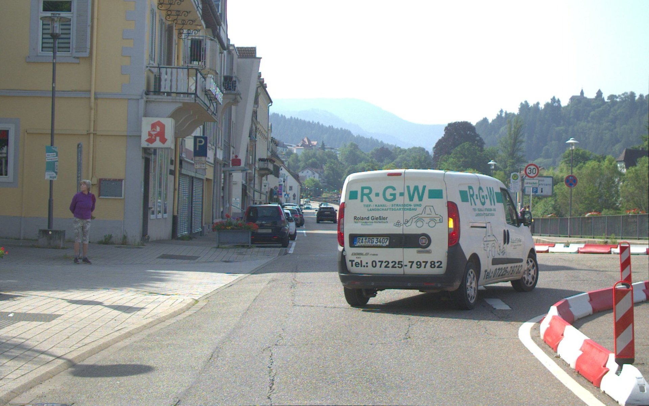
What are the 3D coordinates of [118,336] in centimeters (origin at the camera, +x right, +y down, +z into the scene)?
(-216, 144, 1230)

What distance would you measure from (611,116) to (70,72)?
24.6 meters

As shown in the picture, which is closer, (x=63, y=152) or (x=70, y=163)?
(x=63, y=152)

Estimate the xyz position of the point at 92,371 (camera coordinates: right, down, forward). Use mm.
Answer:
(-1998, 1483, 10042)

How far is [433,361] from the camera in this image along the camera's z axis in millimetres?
10559

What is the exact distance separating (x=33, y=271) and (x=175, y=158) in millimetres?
16141

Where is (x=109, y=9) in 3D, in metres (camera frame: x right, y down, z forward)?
(-5.80, -5.13, 31.54)

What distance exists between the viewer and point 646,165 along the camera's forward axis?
879 cm

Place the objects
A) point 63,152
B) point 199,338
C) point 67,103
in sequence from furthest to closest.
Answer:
point 67,103, point 63,152, point 199,338

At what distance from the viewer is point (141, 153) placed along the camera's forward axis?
3146 cm

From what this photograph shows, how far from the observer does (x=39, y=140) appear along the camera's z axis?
31719mm

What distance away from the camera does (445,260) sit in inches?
576

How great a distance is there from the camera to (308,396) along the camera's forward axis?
878 centimetres

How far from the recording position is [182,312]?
14991mm

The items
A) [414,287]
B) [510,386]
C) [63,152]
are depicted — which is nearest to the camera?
[510,386]

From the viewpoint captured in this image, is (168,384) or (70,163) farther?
(70,163)

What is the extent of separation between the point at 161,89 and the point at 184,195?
768 centimetres

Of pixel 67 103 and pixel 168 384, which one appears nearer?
pixel 168 384

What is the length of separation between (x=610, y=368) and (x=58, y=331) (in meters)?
6.02

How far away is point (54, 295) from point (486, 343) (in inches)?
282

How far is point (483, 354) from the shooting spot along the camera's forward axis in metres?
11.1

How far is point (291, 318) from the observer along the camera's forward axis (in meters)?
14.2

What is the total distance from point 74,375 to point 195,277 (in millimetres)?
11095
